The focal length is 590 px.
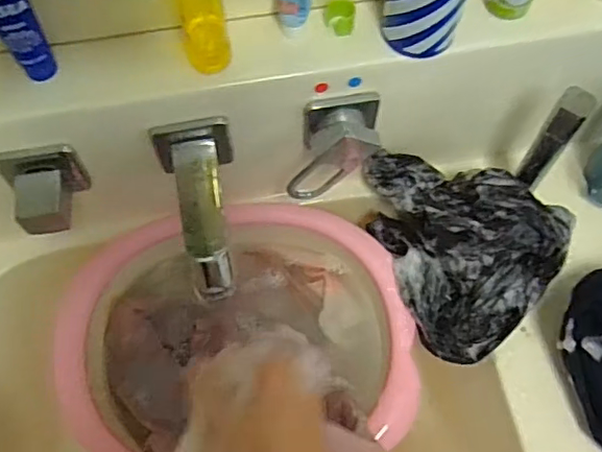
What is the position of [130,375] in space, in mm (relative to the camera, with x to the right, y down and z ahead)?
(-159, 140, 558)

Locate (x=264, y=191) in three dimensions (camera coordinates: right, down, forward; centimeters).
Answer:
(-3.5, -3.3, 56.7)

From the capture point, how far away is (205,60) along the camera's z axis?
425 millimetres

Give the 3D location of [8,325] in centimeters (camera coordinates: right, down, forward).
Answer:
(-26.5, 9.0, 53.7)

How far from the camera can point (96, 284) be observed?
53.3 centimetres

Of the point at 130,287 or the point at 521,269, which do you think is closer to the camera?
the point at 521,269

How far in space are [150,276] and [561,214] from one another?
0.38m

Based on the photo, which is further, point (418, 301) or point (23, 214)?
point (418, 301)

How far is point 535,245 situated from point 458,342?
105mm

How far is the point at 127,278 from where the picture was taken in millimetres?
585

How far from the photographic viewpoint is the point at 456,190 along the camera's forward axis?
0.52 meters

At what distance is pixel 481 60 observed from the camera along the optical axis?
1.905ft

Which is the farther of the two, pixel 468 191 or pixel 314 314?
pixel 314 314

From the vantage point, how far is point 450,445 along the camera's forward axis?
1.945ft

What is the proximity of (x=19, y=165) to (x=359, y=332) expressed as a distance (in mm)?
342

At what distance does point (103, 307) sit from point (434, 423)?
349 mm

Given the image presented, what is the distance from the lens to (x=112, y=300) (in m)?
0.57

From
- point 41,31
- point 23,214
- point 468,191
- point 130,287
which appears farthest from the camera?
point 130,287

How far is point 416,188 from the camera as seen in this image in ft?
1.71

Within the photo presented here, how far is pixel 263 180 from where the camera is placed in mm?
564

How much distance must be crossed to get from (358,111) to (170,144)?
0.492ft

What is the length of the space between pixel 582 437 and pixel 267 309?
0.30 m

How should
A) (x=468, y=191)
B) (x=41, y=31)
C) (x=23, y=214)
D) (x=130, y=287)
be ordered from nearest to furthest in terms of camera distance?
(x=41, y=31) → (x=23, y=214) → (x=468, y=191) → (x=130, y=287)
